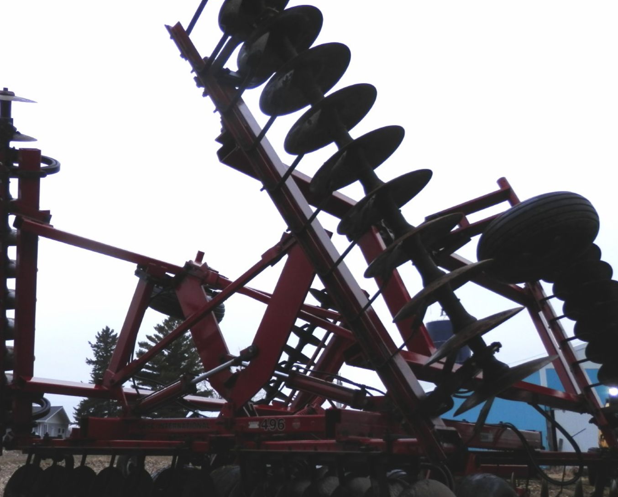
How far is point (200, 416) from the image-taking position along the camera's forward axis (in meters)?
5.24

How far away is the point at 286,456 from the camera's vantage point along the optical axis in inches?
156

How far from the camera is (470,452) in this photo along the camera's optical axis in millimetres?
4184

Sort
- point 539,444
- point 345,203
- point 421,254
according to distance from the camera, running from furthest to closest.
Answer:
point 539,444 > point 345,203 > point 421,254

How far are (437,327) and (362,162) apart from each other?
4095 mm

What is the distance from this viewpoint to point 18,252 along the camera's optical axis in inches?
209

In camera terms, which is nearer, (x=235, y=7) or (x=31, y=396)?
(x=235, y=7)

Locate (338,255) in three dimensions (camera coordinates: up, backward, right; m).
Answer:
(-0.04, -3.68, 0.15)

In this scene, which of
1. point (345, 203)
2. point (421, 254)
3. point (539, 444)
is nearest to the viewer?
point (421, 254)

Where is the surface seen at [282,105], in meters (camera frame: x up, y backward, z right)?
(0.72, -3.68, -0.13)

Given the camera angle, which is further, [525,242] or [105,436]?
[105,436]

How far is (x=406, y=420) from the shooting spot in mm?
3454

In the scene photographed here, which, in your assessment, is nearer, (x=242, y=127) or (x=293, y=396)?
(x=242, y=127)

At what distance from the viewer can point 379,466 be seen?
3.42 m

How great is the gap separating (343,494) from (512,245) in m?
1.54

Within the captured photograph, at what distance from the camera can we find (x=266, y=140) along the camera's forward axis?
13.3 feet

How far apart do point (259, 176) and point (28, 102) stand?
265cm

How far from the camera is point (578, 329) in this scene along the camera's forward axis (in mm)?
5407

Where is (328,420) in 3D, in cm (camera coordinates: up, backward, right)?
(-87, -362, 10)

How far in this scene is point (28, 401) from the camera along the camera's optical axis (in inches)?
208

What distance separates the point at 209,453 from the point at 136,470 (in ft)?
2.46

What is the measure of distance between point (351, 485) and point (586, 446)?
23.9 metres

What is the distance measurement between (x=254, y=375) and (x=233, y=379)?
186 millimetres
